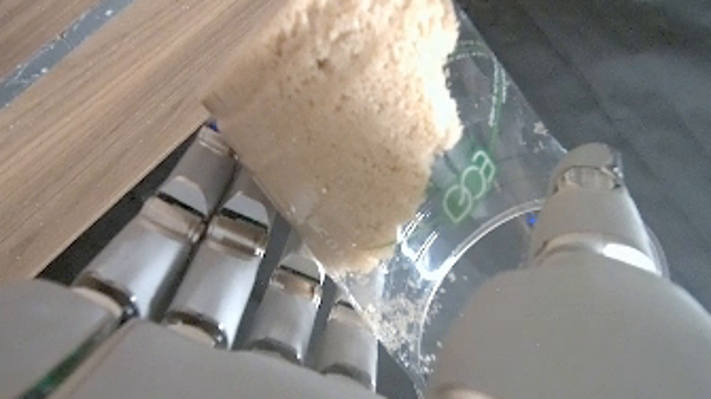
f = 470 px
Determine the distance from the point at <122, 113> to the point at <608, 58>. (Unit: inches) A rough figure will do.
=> Around 26 in.
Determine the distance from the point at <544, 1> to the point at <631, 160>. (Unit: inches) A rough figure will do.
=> Around 9 in.
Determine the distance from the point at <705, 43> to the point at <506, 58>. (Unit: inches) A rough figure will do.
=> Around 13 in.
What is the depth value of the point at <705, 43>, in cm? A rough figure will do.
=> Around 75 cm.
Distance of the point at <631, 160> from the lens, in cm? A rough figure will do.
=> Around 69 cm.
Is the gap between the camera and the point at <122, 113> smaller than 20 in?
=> Yes.
